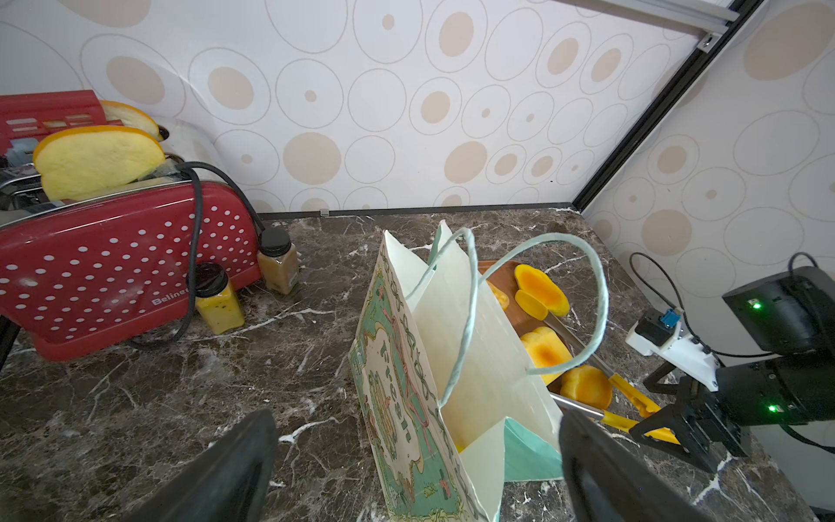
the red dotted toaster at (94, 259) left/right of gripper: Left
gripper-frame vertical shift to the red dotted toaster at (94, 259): Down: 0.05 m
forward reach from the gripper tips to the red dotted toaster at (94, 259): 0.21 m
